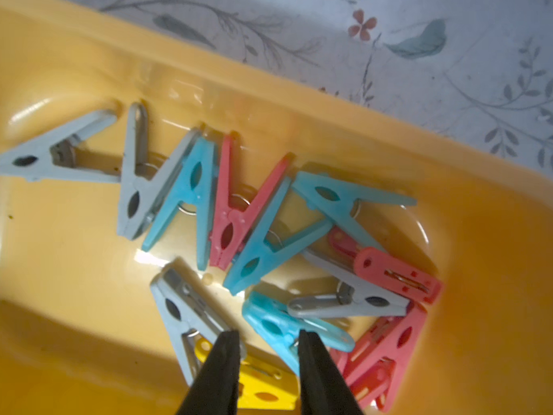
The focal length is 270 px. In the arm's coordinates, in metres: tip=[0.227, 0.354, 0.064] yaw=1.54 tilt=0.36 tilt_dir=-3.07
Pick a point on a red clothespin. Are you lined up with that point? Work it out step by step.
Red clothespin: at (381, 269)
Going straight down, the gripper lands at: (272, 296)
Gap right in the picture ≈ 0.046 m
Gap up in the picture ≈ 0.019 m
Picture right, in the arm's axes = (cos(yaw), sin(yaw)) = (cos(1.54), sin(1.54)) = (0.031, 1.000)
Picture up, in the arm's axes = (-sin(yaw), cos(yaw)) = (-1.000, 0.031)
Move = gap right × picture right + gap up × picture up = 0.046 × (0.031, 1.000) + 0.019 × (-1.000, 0.031) = (-0.018, 0.047) m
Target = tip + move = (0.227, 0.354) + (-0.018, 0.047) = (0.209, 0.401) m
Distance to move = √((-0.018)² + 0.047²) = 0.050 m
Lined up (within 0.02 m)? 0.050 ≥ 0.02, so no
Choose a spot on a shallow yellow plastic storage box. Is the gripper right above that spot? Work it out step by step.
Shallow yellow plastic storage box: at (29, 343)
Going straight down, the gripper lands at: (272, 296)
Gap right in the picture ≈ -0.129 m
Gap up in the picture ≈ -0.029 m
Picture right, in the arm's axes = (cos(yaw), sin(yaw)) = (cos(1.54), sin(1.54)) = (0.031, 1.000)
Picture up, in the arm's axes = (-sin(yaw), cos(yaw)) = (-1.000, 0.031)
Move = gap right × picture right + gap up × picture up = -0.129 × (0.031, 1.000) + (-0.029) × (-1.000, 0.031) = (0.025, -0.130) m
Target = tip + move = (0.227, 0.354) + (0.025, -0.130) = (0.252, 0.224) m
Distance to move = √(0.025² + (-0.130)²) = 0.132 m
Lined up (within 0.02 m)? 0.132 ≥ 0.02, so no
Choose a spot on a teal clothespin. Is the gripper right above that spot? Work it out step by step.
Teal clothespin: at (331, 196)
Going straight down, the gripper lands at: (272, 296)
Gap right in the picture ≈ 0.027 m
Gap up in the picture ≈ 0.047 m
Picture right, in the arm's axes = (cos(yaw), sin(yaw)) = (cos(1.54), sin(1.54)) = (0.031, 1.000)
Picture up, in the arm's axes = (-sin(yaw), cos(yaw)) = (-1.000, 0.031)
Move = gap right × picture right + gap up × picture up = 0.027 × (0.031, 1.000) + 0.047 × (-1.000, 0.031) = (-0.046, 0.028) m
Target = tip + move = (0.227, 0.354) + (-0.046, 0.028) = (0.181, 0.382) m
Distance to move = √((-0.046)² + 0.028²) = 0.054 m
Lined up (within 0.02 m)? 0.054 ≥ 0.02, so no
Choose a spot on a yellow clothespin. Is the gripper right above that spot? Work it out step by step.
Yellow clothespin: at (267, 384)
Going straight down, the gripper lands at: (272, 296)
Gap right in the picture ≈ -0.003 m
Gap up in the picture ≈ -0.041 m
Picture right, in the arm's axes = (cos(yaw), sin(yaw)) = (cos(1.54), sin(1.54)) = (0.031, 1.000)
Picture up, in the arm's axes = (-sin(yaw), cos(yaw)) = (-1.000, 0.031)
Move = gap right × picture right + gap up × picture up = -0.003 × (0.031, 1.000) + (-0.041) × (-1.000, 0.031) = (0.041, -0.004) m
Target = tip + move = (0.227, 0.354) + (0.041, -0.004) = (0.268, 0.350) m
Distance to move = √(0.041² + (-0.004)²) = 0.041 m
Lined up (within 0.02 m)? 0.041 ≥ 0.02, so no
